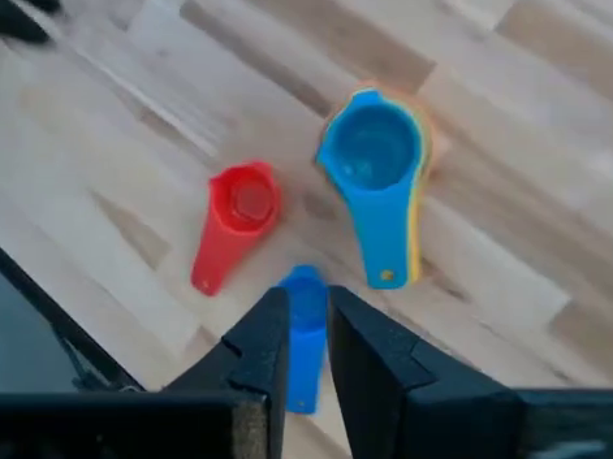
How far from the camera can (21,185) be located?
436 mm

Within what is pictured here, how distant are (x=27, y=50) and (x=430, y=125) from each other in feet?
1.39

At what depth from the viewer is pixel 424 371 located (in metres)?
0.07

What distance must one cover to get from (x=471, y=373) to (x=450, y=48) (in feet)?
1.14

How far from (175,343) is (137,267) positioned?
3.36 inches

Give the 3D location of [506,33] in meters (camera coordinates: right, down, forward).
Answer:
(0.158, -0.156, 0.347)

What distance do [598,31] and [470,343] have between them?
25.9cm

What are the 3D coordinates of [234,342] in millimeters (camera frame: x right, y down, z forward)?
(-12, 20, 72)

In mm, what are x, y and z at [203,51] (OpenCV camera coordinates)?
(-98, -170, 394)

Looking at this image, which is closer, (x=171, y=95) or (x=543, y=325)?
(x=543, y=325)

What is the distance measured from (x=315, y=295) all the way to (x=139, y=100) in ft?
0.84

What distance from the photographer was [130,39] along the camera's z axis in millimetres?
408

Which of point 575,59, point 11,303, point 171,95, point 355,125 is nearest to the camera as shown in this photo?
point 355,125

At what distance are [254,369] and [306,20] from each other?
0.38 metres

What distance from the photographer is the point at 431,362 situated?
0.07m

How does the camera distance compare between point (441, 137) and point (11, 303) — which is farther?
point (11, 303)

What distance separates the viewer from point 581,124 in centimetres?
33.9

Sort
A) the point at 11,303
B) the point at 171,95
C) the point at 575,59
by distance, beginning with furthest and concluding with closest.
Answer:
the point at 11,303
the point at 171,95
the point at 575,59

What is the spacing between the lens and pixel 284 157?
1.252 ft

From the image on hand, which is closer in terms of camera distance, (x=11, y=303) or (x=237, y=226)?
(x=237, y=226)

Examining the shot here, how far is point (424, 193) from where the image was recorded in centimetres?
36.1

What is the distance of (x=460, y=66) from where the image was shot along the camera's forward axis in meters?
0.35

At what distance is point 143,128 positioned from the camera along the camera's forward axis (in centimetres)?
40.7
